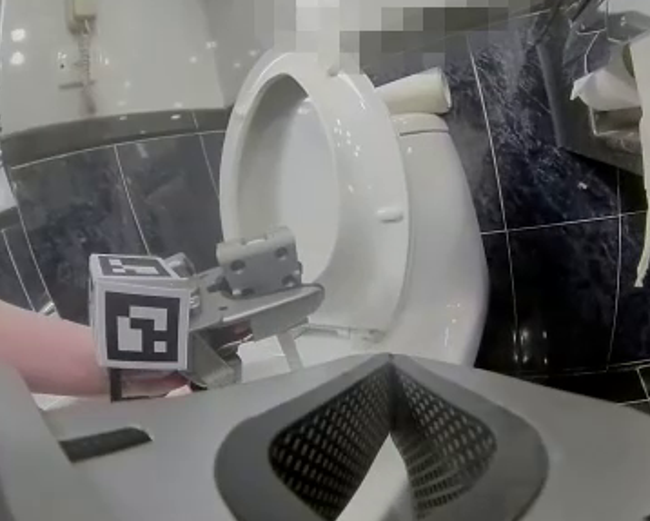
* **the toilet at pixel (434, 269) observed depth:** 37.5 cm
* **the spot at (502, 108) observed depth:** 37.3 cm
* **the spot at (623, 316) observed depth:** 37.8 cm
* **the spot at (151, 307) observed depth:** 18.2 cm
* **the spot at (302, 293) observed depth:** 25.0 cm
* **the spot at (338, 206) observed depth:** 30.3 cm
